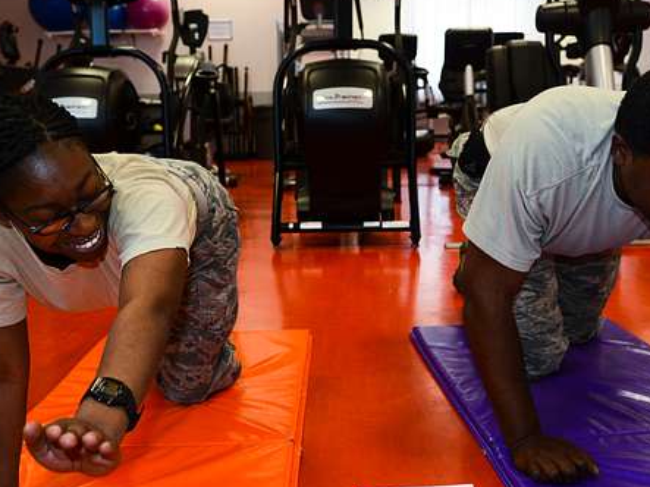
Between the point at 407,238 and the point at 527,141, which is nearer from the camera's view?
the point at 527,141

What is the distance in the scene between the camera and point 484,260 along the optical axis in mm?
1476

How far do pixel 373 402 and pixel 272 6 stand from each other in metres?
7.83

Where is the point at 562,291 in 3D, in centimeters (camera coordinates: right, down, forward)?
(77, 15, 233)

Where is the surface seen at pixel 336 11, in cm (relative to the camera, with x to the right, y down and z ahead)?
(6, -126, 396)

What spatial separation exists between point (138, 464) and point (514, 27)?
40.3 feet

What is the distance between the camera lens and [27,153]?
1.12 meters

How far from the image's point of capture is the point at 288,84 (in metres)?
4.23

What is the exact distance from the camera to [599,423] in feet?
5.82

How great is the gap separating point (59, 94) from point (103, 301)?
8.48ft

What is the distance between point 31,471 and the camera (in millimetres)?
1607

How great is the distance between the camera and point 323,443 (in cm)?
183

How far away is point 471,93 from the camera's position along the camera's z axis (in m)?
5.71

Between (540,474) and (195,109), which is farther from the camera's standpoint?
(195,109)

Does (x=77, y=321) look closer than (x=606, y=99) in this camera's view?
No

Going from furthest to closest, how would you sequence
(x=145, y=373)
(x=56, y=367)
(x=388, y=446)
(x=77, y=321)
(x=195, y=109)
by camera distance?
(x=195, y=109) > (x=77, y=321) > (x=56, y=367) > (x=388, y=446) > (x=145, y=373)

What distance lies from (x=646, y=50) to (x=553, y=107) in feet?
24.7

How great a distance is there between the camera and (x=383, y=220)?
166 inches

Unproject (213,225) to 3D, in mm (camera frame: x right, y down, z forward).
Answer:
(-271, -45, 1801)

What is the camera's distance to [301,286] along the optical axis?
3.29 m

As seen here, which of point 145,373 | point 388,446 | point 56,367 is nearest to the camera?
point 145,373

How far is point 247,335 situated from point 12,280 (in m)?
1.14

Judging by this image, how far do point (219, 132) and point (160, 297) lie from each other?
15.9 ft
